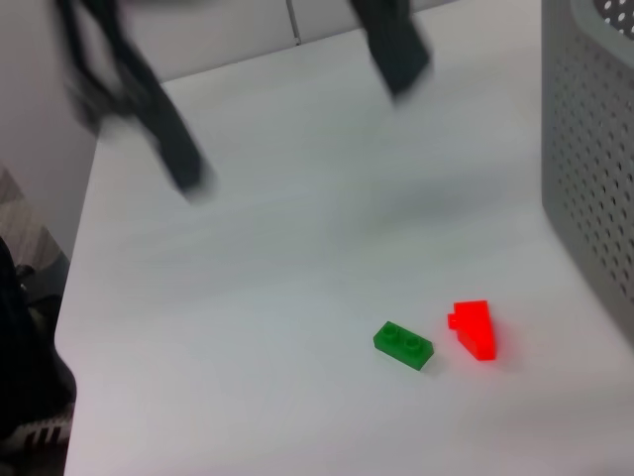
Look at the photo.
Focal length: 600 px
- the green block at x=402, y=343 aperture needed: 0.018 metres
- line length the red block at x=476, y=331 to the green block at x=402, y=343: 0.041 metres
- the green block at x=402, y=343 end-to-end length: 0.033 metres
- the red block at x=476, y=331 z-depth: 0.330 metres
- the green block at x=402, y=343 observed depth: 0.340 metres
